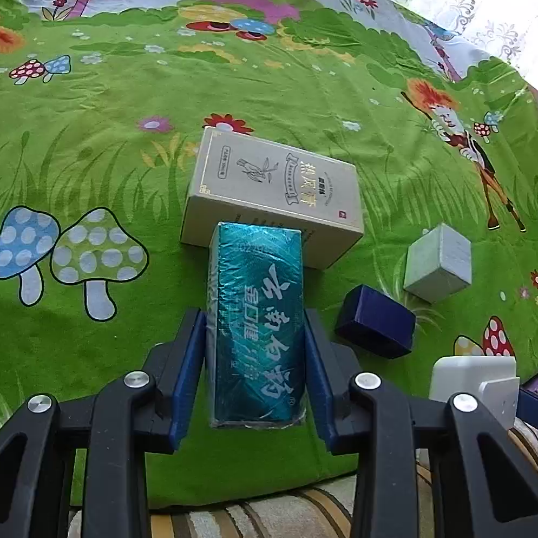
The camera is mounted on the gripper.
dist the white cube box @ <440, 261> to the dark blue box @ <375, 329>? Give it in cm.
approx 6.7 cm

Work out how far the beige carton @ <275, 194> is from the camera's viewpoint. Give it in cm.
Roughly 17.0 cm.

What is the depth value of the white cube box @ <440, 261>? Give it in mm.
That's 195 mm.

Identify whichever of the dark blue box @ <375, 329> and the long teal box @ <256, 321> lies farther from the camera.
The dark blue box.

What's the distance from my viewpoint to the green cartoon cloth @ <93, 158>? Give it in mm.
Roughly 208 mm from the viewpoint.

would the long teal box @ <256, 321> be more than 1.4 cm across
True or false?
True.

